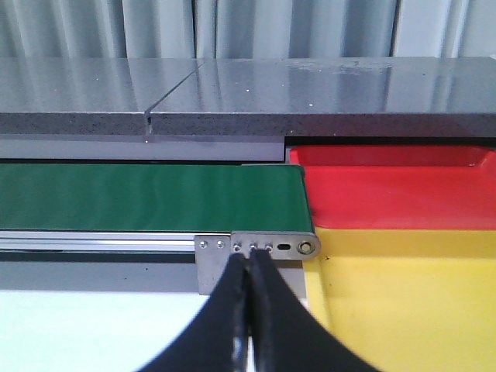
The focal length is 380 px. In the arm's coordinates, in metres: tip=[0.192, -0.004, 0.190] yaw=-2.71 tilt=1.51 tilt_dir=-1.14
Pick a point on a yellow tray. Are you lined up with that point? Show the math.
Yellow tray: at (411, 294)
Spot straight below the gripper: below the picture
Error right in the picture ~ 0.140 m
Error up in the picture ~ 0.193 m
Picture right, in the arm's axes = (cos(yaw), sin(yaw)) = (cos(-2.71), sin(-2.71)) = (-0.908, -0.418)
Picture up, in the arm's axes = (-sin(yaw), cos(yaw)) = (0.418, -0.908)
Move = error right * picture right + error up * picture up = 0.140 * (-0.908, -0.418) + 0.193 * (0.418, -0.908) = (-0.046, -0.234) m
New position = tip + move = (0.192, -0.004) + (-0.046, -0.234) = (0.146, -0.238) m
Distance to move = sqrt((-0.046)**2 + (-0.234)**2) = 0.238 m
Lined up (within 0.02 m)? 0.238 >= 0.02, so no
